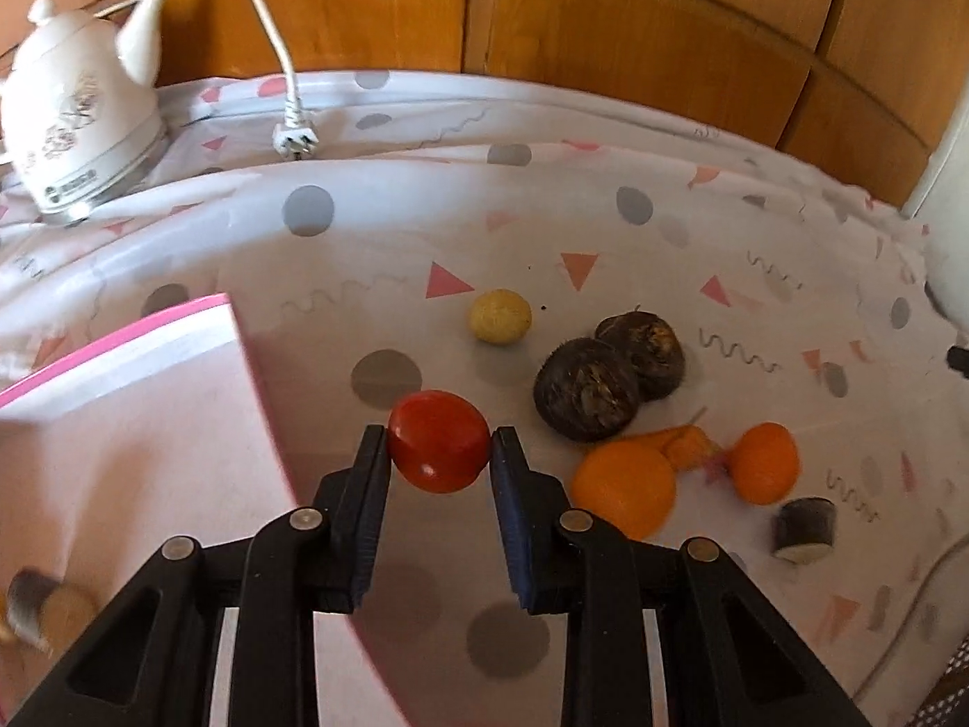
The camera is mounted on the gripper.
Estimate the red tomato at (442, 457)'s real width, not how big it looks in the image. Round it. Answer in a sentence. -> My estimate is 1 inch.
Before the grasp: does the small yellow fruit at (499, 316) fit within a 0.6 inches grip aperture? Return a boolean. -> false
From the camera's point of view, which is nearer: the small yellow fruit at (499, 316) or the red tomato at (442, 457)? Answer in a sentence. -> The closer one is the red tomato.
